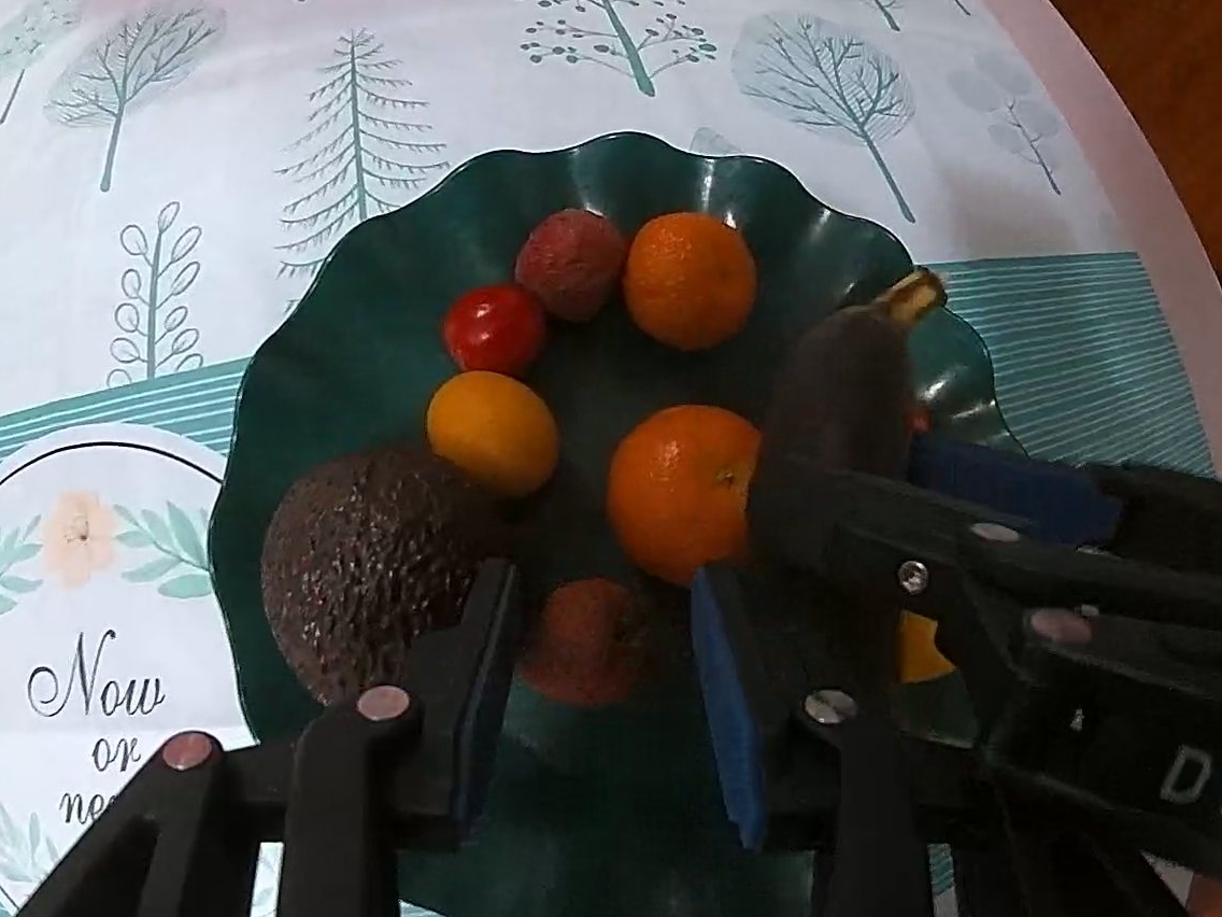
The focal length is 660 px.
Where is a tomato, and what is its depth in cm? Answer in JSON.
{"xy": [495, 328], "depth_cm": 17.2}
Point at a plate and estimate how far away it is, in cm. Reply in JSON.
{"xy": [602, 852], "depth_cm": 14.7}
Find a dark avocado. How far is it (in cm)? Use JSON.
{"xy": [375, 547], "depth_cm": 11.9}
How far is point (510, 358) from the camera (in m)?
0.17
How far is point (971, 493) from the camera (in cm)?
12.9
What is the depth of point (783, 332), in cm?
20.5
